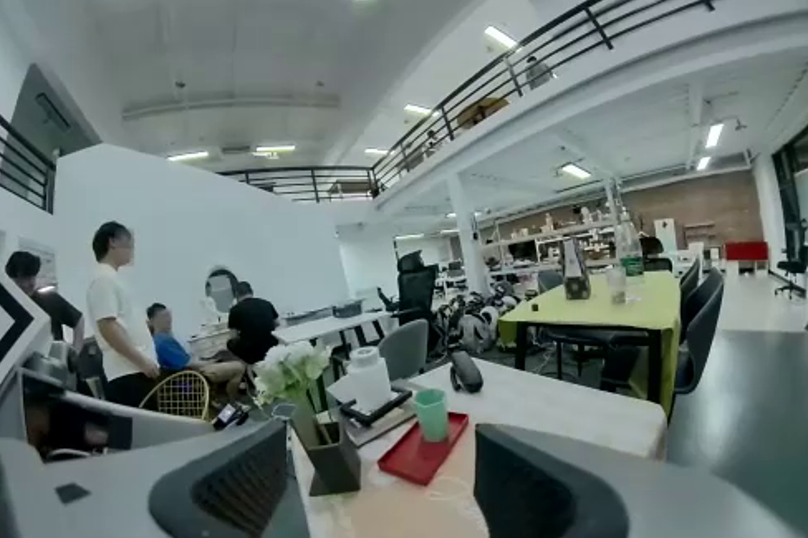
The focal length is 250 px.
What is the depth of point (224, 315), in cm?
250.6
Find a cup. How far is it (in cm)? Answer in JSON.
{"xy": [432, 413], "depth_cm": 42.9}
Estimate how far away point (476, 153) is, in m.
3.05
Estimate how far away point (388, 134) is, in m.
4.68
